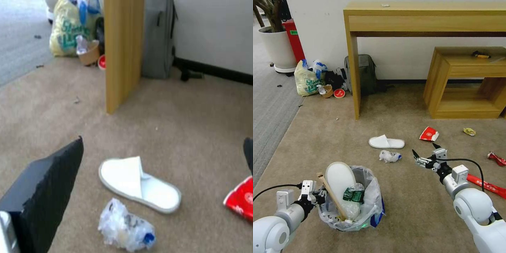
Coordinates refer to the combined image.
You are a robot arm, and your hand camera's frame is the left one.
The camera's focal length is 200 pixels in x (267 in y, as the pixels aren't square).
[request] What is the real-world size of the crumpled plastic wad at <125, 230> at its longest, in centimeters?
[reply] 13.9 cm.
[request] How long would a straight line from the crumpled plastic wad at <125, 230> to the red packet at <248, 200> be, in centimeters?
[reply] 37.0 cm.
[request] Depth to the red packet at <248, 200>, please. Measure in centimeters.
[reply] 57.8 cm.
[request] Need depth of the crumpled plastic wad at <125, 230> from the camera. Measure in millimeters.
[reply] 458 mm.
